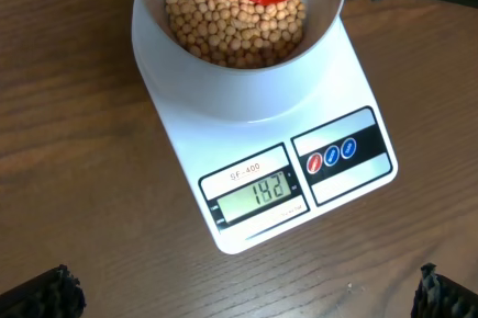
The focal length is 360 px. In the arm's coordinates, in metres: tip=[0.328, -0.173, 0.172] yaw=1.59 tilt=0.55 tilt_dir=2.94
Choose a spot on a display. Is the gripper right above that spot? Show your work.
Display: at (249, 193)
Spot straight below the gripper: (217, 234)
Gap right in the picture ≈ 0.023 m
Gap up in the picture ≈ 0.029 m
Picture right, in the arm's axes = (cos(yaw), sin(yaw)) = (cos(1.59), sin(1.59)) = (-0.019, 1.000)
Picture up, in the arm's axes = (-sin(yaw), cos(yaw)) = (-1.000, -0.019)
Move = gap right * picture right + gap up * picture up = 0.023 * (-0.019, 1.000) + 0.029 * (-1.000, -0.019) = (-0.029, 0.022) m
Goal = tip + move = (0.328, -0.173) + (-0.029, 0.022) = (0.299, -0.151) m
Distance to move = sqrt((-0.029)^2 + 0.022^2) = 0.036 m
Lined up (within 0.02 m)? 0.036 >= 0.02, so no
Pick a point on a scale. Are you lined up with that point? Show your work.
Scale: at (264, 136)
Spot straight below the gripper: (217, 234)
Gap right in the picture ≈ 0.032 m
Gap up in the picture ≈ 0.069 m
Picture right, in the arm's axes = (cos(yaw), sin(yaw)) = (cos(1.59), sin(1.59)) = (-0.019, 1.000)
Picture up, in the arm's axes = (-sin(yaw), cos(yaw)) = (-1.000, -0.019)
Move = gap right * picture right + gap up * picture up = 0.032 * (-0.019, 1.000) + 0.069 * (-1.000, -0.019) = (-0.070, 0.031) m
Goal = tip + move = (0.328, -0.173) + (-0.070, 0.031) = (0.258, -0.142) m
Distance to move = sqrt((-0.070)^2 + 0.031^2) = 0.077 m
Lined up (within 0.02 m)? 0.077 >= 0.02, so no
